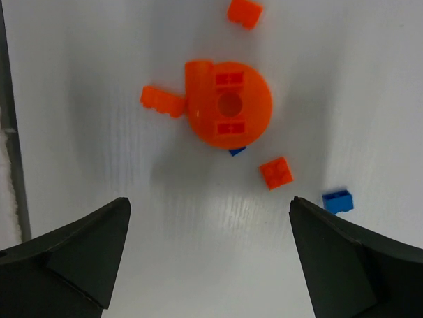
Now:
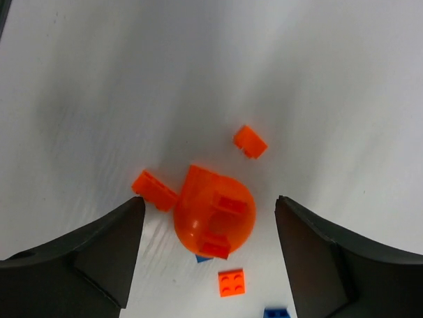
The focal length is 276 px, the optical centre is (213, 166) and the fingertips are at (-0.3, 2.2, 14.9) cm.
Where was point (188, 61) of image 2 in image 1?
out of view
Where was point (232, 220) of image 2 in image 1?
[240, 95]
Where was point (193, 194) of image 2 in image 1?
[196, 89]
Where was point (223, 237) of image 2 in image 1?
[235, 113]
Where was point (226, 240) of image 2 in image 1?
[239, 115]
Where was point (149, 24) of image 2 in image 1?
out of view
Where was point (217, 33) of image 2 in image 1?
out of view
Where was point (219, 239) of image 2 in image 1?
[232, 116]
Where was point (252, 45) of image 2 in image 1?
out of view
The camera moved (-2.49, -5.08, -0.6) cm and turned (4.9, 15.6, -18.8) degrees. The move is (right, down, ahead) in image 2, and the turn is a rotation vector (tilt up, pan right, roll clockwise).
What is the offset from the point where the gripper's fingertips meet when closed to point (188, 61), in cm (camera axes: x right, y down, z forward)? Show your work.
Same point in image 1: out of view, so can't triangulate
Estimated depth: about 13.8 cm
Right of the camera = (x - centre x) * depth / focal length = (188 - 213) * 13.8 / 276 = -1.2 cm
Down from the camera = (y - centre y) * depth / focal length = (61 - 166) * 13.8 / 276 = -5.2 cm
From the fingertips = (right, down, depth) - fingertips = (-1.2, -5.2, 13.8) - (-0.3, 2.2, 14.9) = (-0.9, -7.4, -1.1) cm
Between the fingers? no
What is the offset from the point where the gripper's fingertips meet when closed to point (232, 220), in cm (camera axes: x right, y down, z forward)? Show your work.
Same point in image 1: (240, 95)
Lens distortion: small
Corrected for the turn = (240, 95) rotated by (-4.9, -15.6, 18.8) degrees = (183, 119)
Shift in y = 119 - 220 = -101 px
Pixels from centre = 119 - 166 = -47 px
Depth = (focal length * move down - pixels from centre * move ahead) / shift = (276 * (-5.08) - (-47) * (-0.6)) / (-101) = (-1402.08 - 28.2) / (-101) = -1430.28 / (-101) = 14.2 cm
Right of the camera = (x - centre x) * depth / focal length = (232 - 213) * 14.2 / 276 = 1.0 cm
Down from the camera = (y - centre y) * depth / focal length = (220 - 166) * 14.2 / 276 = 2.8 cm
From the fingertips = (right, down, depth) - fingertips = (1.0, 2.8, 14.2) - (-0.3, 2.2, 14.9) = (1.3, 0.6, -0.7) cm
Between the fingers? yes
